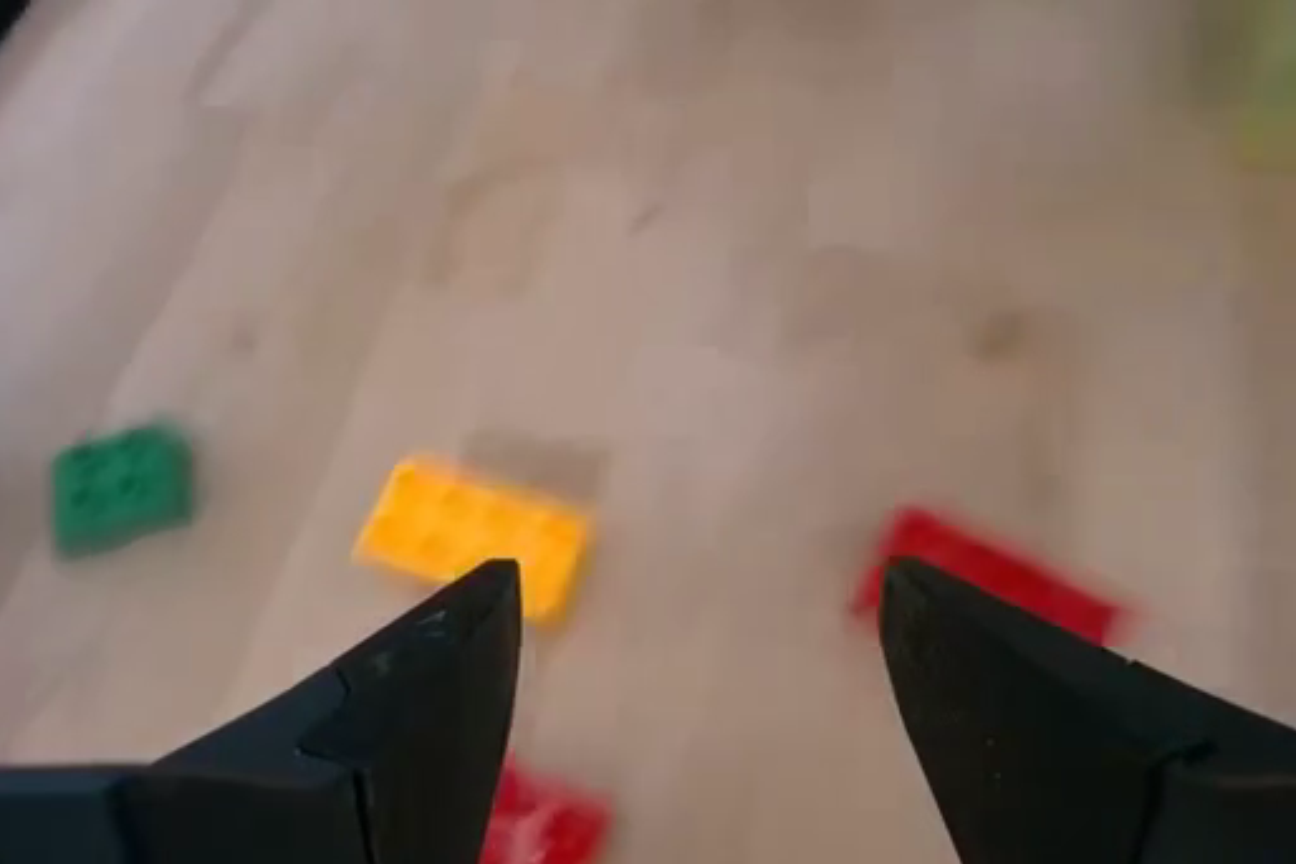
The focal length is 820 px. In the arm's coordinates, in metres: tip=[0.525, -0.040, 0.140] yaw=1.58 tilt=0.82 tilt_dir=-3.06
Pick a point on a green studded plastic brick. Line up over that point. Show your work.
Green studded plastic brick: pixel (120, 478)
Where the gripper would land: (698, 747)
Offset right in the image ≈ -0.182 m
Offset up in the image ≈ 0.082 m
Image right, in the arm's axes = (cos(yaw), sin(yaw)) = (cos(1.58), sin(1.58)) = (-0.009, 1.000)
Image up, in the arm's axes = (-sin(yaw), cos(yaw)) = (-1.000, -0.009)
Move = offset right × image right + offset up × image up = -0.182 × (-0.009, 1.000) + 0.082 × (-1.000, -0.009) = (-0.080, -0.183) m
Goal = tip + move = (0.525, -0.040) + (-0.080, -0.183) = (0.445, -0.223) m
Distance to move = √((-0.080)² + (-0.183)²) = 0.200 m
Lined up already (within 0.02 m)? 0.200 ≥ 0.02, so no
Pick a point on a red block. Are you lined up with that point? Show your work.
Red block: pixel (1006, 569)
Where the gripper would land: (698, 747)
Offset right in the image ≈ 0.084 m
Offset up in the image ≈ 0.040 m
Image right, in the arm's axes = (cos(yaw), sin(yaw)) = (cos(1.58), sin(1.58)) = (-0.009, 1.000)
Image up, in the arm's axes = (-sin(yaw), cos(yaw)) = (-1.000, -0.009)
Move = offset right × image right + offset up × image up = 0.084 × (-0.009, 1.000) + 0.040 × (-1.000, -0.009) = (-0.041, 0.084) m
Goal = tip + move = (0.525, -0.040) + (-0.041, 0.084) = (0.484, 0.044) m
Distance to move = √((-0.041)² + 0.084²) = 0.093 m
Lined up (within 0.02 m)? 0.093 ≥ 0.02, so no
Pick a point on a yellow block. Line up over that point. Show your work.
Yellow block: pixel (450, 521)
Where the gripper would land: (698, 747)
Offset right in the image ≈ -0.070 m
Offset up in the image ≈ 0.062 m
Image right, in the arm's axes = (cos(yaw), sin(yaw)) = (cos(1.58), sin(1.58)) = (-0.009, 1.000)
Image up, in the arm's axes = (-sin(yaw), cos(yaw)) = (-1.000, -0.009)
Move = offset right × image right + offset up × image up = -0.070 × (-0.009, 1.000) + 0.062 × (-1.000, -0.009) = (-0.061, -0.071) m
Goal = tip + move = (0.525, -0.040) + (-0.061, -0.071) = (0.464, -0.111) m
Distance to move = √((-0.061)² + (-0.071)²) = 0.094 m
Lined up already (within 0.02 m)? 0.094 ≥ 0.02, so no
